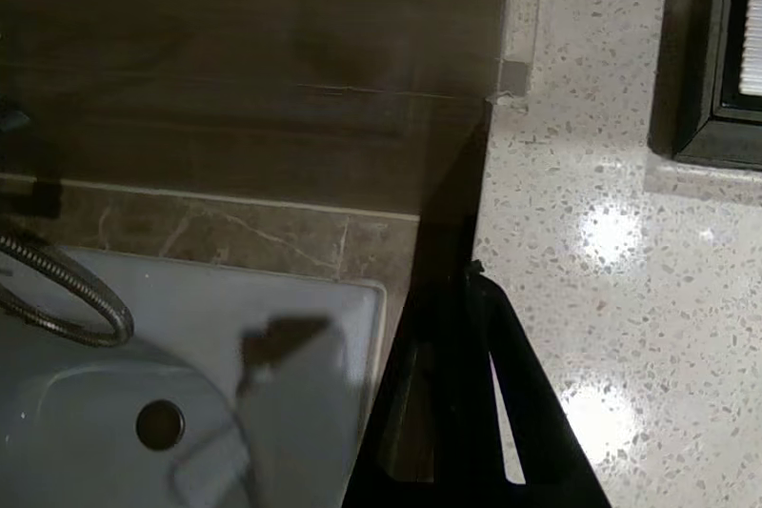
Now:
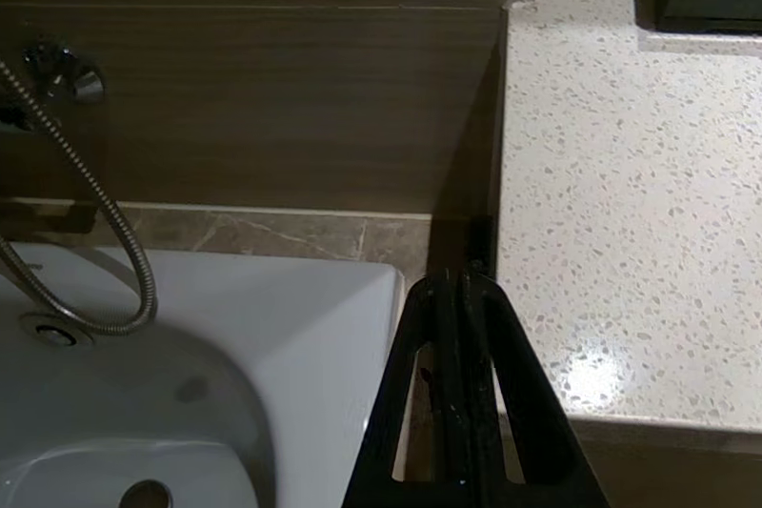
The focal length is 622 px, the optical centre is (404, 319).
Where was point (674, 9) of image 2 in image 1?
[695, 151]
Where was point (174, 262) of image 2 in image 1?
[146, 274]
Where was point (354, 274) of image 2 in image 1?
[333, 300]
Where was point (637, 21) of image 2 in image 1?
[650, 141]
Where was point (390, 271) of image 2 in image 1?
[370, 294]
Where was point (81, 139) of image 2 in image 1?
[25, 143]
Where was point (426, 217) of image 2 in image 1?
[413, 218]
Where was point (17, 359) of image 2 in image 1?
[11, 329]
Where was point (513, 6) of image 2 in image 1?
[499, 101]
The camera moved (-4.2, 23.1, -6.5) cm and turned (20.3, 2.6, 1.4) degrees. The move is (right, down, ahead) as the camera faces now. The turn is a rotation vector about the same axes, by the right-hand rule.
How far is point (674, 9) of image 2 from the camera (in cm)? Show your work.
In image 1: (695, 151)
Lens distortion: small
Corrected for the turn = (695, 151) rotated by (-20.3, -2.6, -1.4) degrees = (651, 370)
Disparity in y = 370 - 9 = 361 px
Pixels from centre = 370 - 319 = 51 px
Depth = (focal length * move down - pixels from centre * move ahead) / disparity = (622 * 23.1 - 51 * (-6.5)) / 361 = (14368.2 - (-331.5)) / 361 = 14699.7 / 361 = 40.7 cm
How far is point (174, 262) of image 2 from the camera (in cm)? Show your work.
In image 1: (146, 274)
Lens distortion: small
Corrected for the turn = (146, 274) rotated by (-20.3, -2.6, -1.4) degrees = (102, 508)
Disparity in y = 508 - 262 = 246 px
Pixels from centre = 508 - 319 = 189 px
Depth = (focal length * move down - pixels from centre * move ahead) / disparity = (622 * 23.1 - 189 * (-6.5)) / 246 = (14368.2 - (-1228.5)) / 246 = 15596.7 / 246 = 63.4 cm
